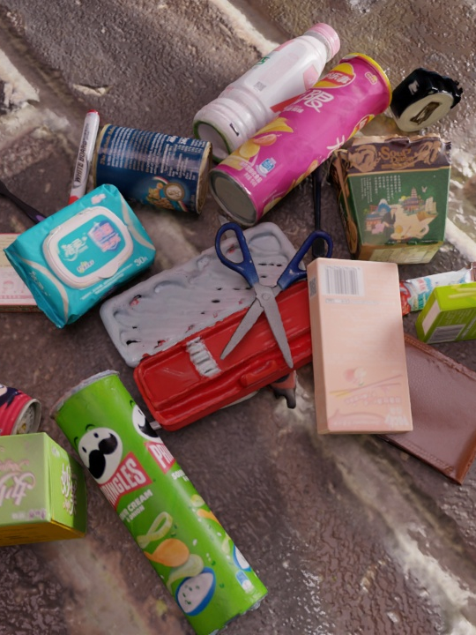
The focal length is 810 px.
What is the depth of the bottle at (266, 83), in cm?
87.6
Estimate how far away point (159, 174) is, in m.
0.79
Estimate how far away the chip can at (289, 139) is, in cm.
83.0
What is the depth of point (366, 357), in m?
0.71
